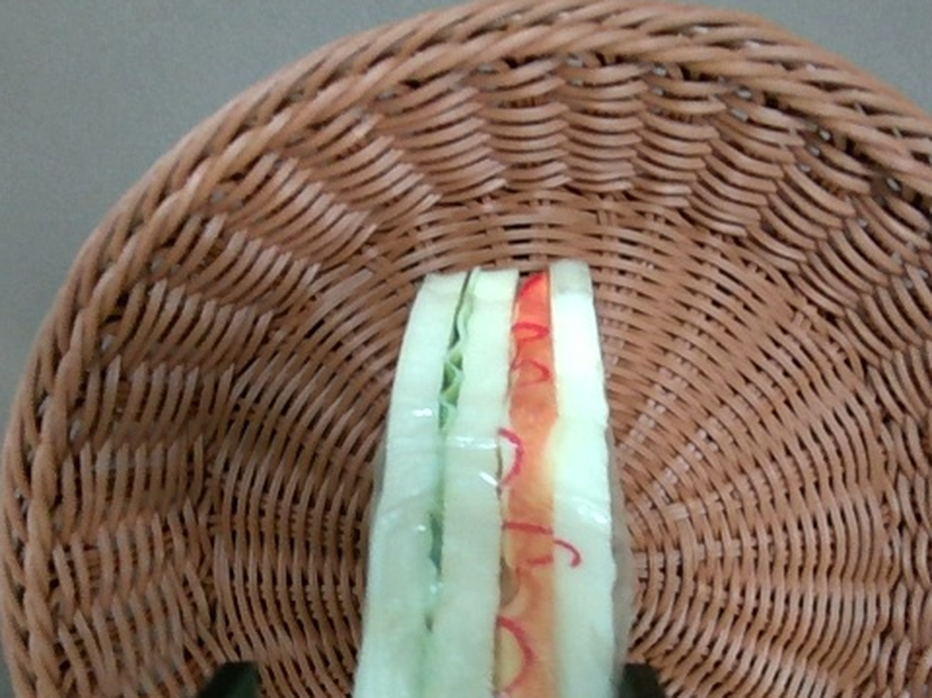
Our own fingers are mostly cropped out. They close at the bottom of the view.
Do you need to move left to be aligned with the sandwich at pixel [491, 592]? (Y/N)
N

Tell me which way, left or right, the TCP should go for the basket at pixel [806, 319].
right

I'm the arm. In my wrist camera, how far is the basket at pixel [806, 319] above or below where I'm pointing?
up by 7.9 centimetres

